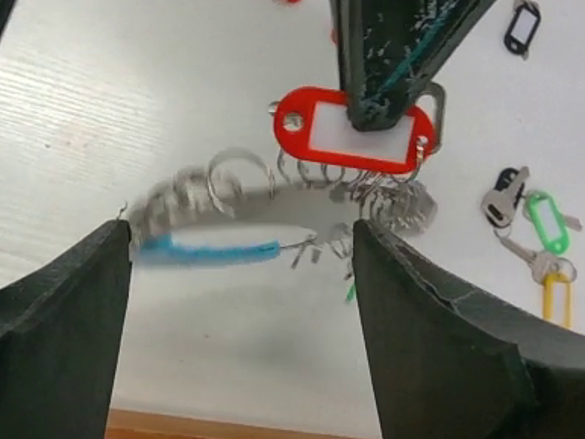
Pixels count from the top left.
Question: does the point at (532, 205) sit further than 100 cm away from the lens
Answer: No

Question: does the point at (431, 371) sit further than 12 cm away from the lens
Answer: No

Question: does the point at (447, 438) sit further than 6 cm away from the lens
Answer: Yes

